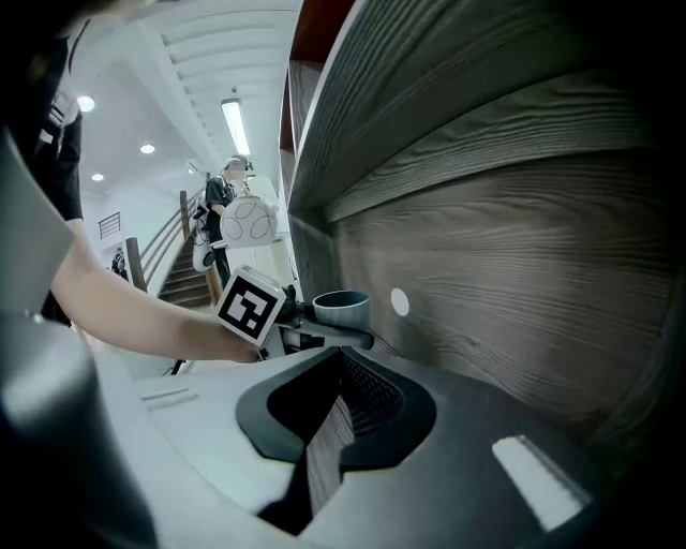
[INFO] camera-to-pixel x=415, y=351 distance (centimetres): 24
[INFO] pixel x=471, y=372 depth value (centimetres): 15
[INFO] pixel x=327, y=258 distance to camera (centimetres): 52
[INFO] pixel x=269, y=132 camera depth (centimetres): 192
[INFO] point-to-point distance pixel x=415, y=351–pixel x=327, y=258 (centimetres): 37
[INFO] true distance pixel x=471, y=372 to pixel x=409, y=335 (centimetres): 11
